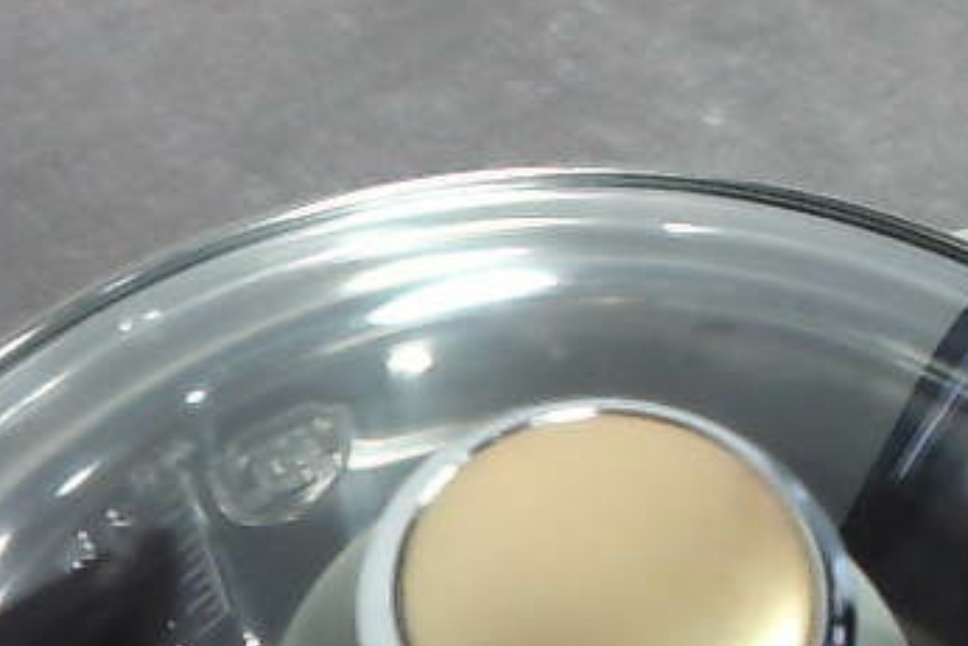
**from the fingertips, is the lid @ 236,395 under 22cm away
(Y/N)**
Y

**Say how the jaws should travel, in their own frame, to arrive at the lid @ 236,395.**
left: 6.0cm, then down: 2.2cm, then forward: 9.1cm

